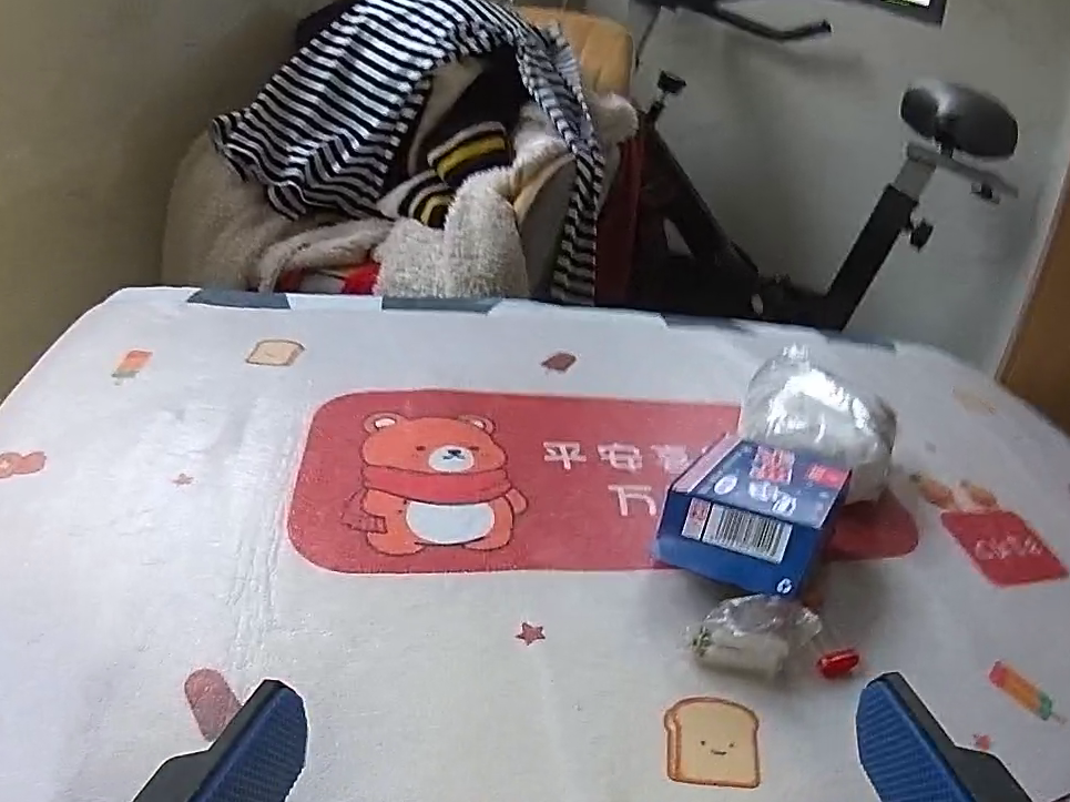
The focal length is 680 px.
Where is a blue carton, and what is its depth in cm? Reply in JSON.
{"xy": [750, 516], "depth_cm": 31.5}
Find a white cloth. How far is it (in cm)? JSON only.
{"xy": [146, 531], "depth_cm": 30.4}
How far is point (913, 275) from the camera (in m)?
1.217
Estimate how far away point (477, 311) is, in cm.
60.0
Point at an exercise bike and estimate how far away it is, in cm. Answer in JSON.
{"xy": [682, 281], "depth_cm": 117.8}
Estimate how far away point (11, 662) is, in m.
0.220
